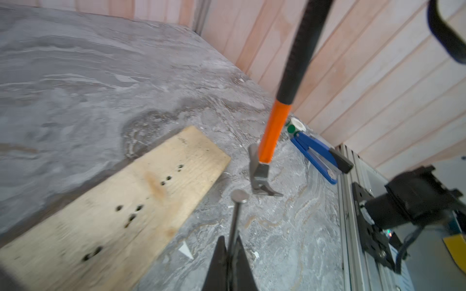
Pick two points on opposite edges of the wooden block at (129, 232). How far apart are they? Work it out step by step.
True span: about 7.8 cm
Opposite edges: (98, 185), (150, 264)
Span in pixels = sqrt((150 - 98)^2 + (264 - 185)^2) = 95 px
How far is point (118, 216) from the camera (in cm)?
13.7
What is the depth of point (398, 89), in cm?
48.6
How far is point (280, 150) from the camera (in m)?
0.389
